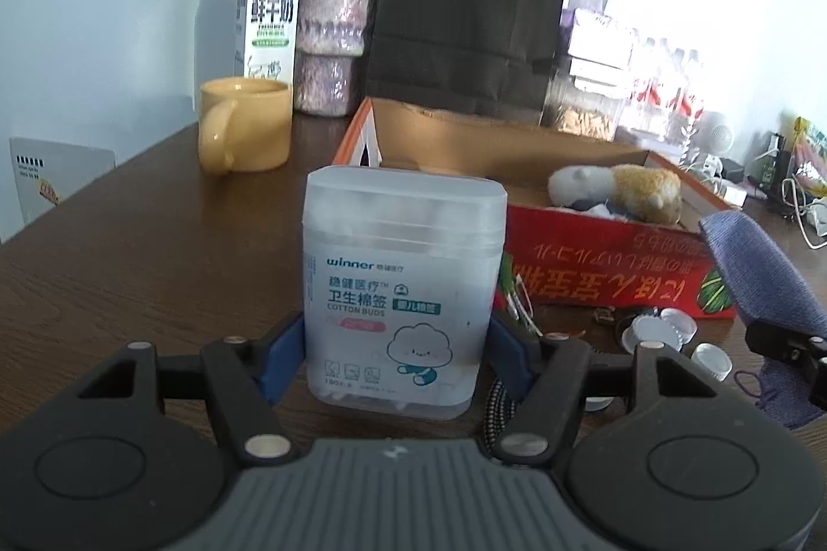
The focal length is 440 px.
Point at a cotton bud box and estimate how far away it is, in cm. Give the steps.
Location: (403, 288)
Endpoints: (303, 281), (491, 302)
Apparent size = √((491 − 303)² + (302 − 281)²) = 189 px
Actual size ≈ 5.3 cm
Depth = focal length × actual size / apparent size = 440 × 5.3 / 189 = 12.3 cm
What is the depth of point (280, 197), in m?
0.36
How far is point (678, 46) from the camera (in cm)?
60.9
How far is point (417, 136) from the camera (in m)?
0.44
